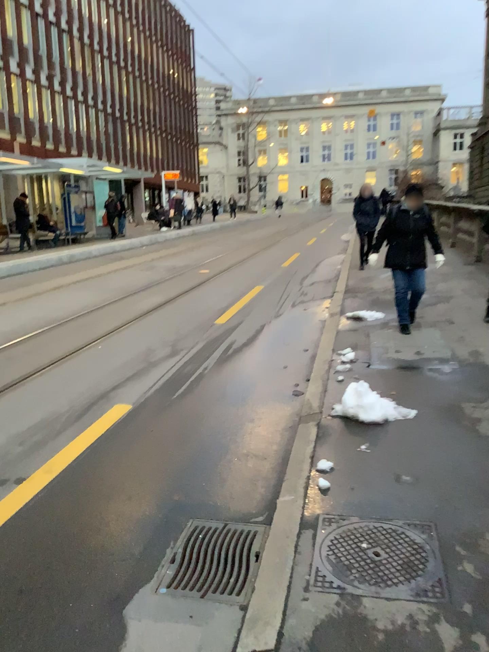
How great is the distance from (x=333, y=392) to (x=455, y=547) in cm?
189

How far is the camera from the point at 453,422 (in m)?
3.40

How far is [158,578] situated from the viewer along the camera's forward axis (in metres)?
2.26

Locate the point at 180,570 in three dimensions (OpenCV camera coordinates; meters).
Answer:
(-0.27, 1.07, 2.31)

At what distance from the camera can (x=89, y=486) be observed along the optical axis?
9.98ft

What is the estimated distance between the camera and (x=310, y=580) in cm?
210

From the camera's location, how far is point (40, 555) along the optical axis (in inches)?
96.6

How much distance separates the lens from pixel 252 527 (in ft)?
8.58

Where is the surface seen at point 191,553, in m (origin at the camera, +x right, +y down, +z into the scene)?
(-0.24, 1.05, 2.43)

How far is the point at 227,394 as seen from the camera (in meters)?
4.41

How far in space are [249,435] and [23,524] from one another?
149 cm

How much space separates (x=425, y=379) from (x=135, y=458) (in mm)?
2312

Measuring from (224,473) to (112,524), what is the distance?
708 millimetres

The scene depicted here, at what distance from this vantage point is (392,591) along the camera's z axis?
2.00 meters

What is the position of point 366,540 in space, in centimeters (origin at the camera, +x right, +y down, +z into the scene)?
(53, 94, 231)

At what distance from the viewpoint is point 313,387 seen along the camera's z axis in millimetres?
4352

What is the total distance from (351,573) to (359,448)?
109cm
